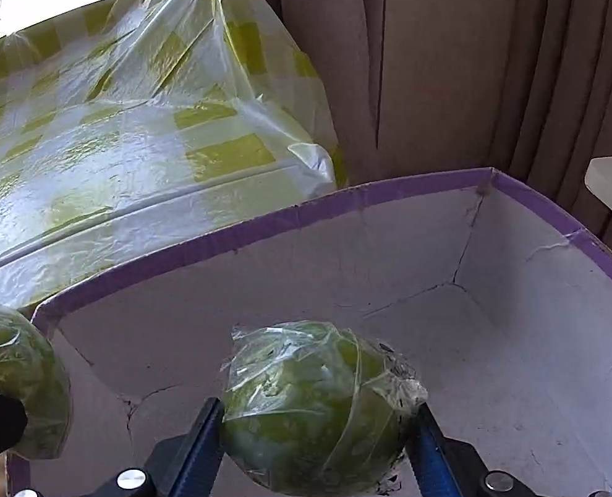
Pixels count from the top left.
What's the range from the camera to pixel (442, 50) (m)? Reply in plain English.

Pixel (442, 50) has a depth from the camera of 0.573 m.

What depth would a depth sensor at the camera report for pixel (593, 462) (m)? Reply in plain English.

The z-distance from the camera to pixel (593, 462) is 0.181 m.

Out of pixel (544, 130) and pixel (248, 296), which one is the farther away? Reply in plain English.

Comparing pixel (544, 130) with pixel (248, 296), the object at greater depth is pixel (544, 130).

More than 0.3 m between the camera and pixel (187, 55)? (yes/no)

Yes.

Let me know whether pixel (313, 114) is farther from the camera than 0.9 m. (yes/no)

No.

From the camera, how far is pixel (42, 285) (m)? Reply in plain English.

The depth of pixel (42, 285) is 0.180 m.

